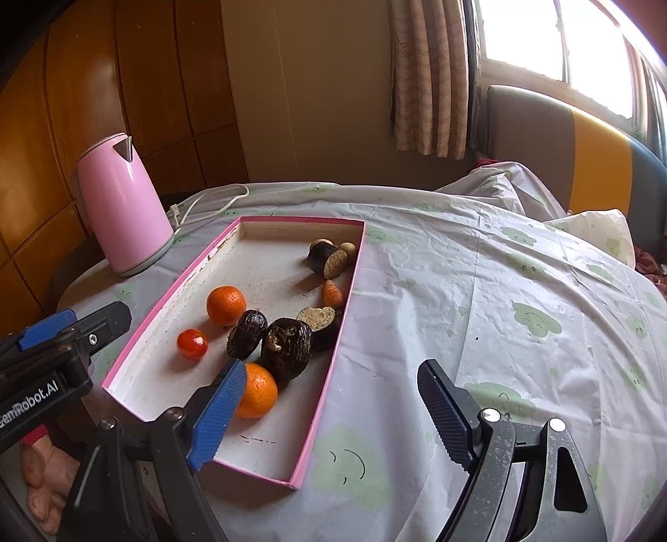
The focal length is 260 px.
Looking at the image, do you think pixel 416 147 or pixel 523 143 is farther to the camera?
pixel 416 147

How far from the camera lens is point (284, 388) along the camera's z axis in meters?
0.188

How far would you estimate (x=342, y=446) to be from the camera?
152 millimetres

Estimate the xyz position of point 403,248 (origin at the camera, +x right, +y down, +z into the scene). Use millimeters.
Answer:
(95, -57, 325)

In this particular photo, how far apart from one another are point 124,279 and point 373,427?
1.484 ft

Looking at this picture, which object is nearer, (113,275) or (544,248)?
(544,248)

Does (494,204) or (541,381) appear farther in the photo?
(494,204)

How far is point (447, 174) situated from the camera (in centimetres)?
102.2

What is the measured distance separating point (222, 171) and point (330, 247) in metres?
1.544

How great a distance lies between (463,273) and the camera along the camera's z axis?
280 millimetres

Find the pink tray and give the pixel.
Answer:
(329, 357)

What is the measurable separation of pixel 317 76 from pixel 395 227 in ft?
4.057

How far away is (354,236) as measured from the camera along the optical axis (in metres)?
0.330

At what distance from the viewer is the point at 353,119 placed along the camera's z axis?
3.610 feet

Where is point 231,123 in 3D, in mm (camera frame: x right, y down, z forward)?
(-661, -1113, 1337)

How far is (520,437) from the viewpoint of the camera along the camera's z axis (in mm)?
57

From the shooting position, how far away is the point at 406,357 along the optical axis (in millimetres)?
204

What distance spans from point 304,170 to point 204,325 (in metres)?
1.422
